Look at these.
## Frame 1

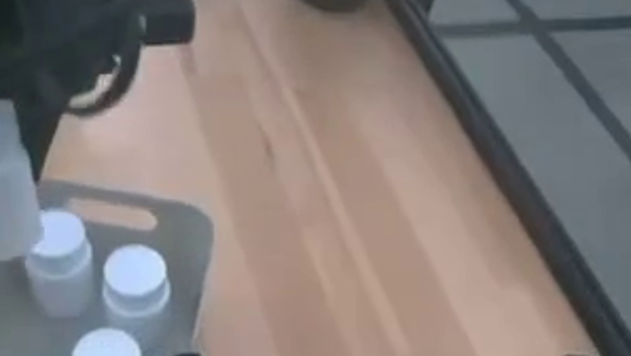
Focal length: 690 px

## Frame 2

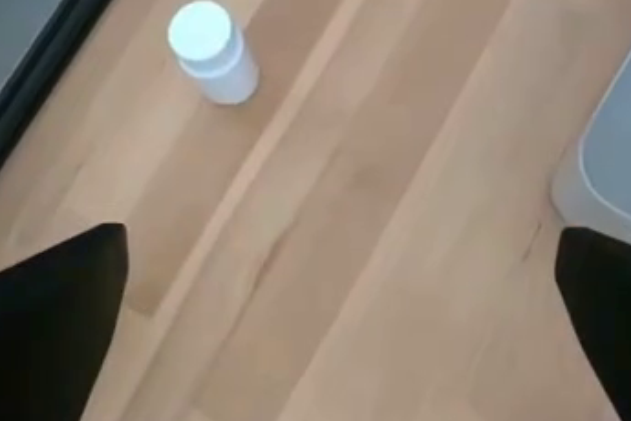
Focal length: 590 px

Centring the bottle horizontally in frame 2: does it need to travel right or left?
Right.

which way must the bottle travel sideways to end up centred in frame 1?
Right.

